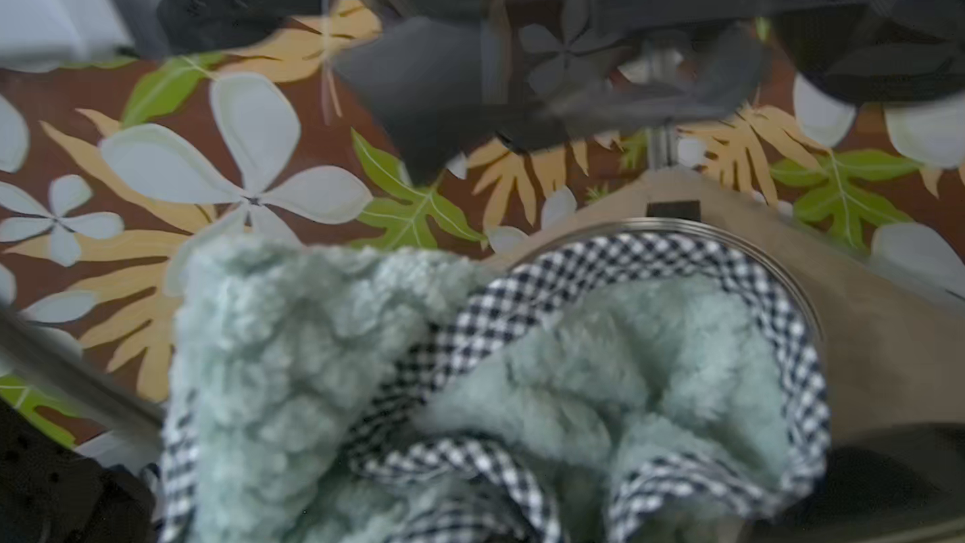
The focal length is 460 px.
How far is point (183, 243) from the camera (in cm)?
53.7
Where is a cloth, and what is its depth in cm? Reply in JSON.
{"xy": [322, 447], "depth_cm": 6.2}
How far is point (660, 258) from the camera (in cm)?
7.3
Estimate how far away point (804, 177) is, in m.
0.590
